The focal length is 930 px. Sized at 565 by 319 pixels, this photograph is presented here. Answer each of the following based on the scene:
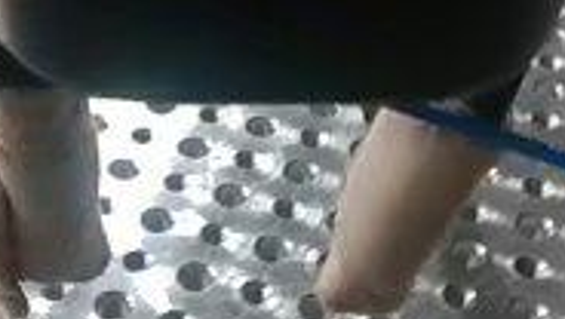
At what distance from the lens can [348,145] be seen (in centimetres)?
24.8

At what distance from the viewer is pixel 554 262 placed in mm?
223

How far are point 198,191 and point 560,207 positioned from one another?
8.8 centimetres

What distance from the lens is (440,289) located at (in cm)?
21.3

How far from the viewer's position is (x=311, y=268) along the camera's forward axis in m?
0.214

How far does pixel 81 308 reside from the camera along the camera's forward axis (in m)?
0.199

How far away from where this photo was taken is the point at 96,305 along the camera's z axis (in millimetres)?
200

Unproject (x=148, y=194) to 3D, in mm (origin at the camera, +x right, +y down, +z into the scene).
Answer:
(-33, 9, 228)

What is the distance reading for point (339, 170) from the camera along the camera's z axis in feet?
0.791

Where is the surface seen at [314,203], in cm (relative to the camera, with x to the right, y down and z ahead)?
(0.8, 1.1, 23.1)

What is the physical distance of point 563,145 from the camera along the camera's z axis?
0.256m

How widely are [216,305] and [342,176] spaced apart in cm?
5.4

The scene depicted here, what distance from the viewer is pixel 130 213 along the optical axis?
22.3cm

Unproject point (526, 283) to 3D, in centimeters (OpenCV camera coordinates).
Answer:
(5.4, 2.8, 21.7)
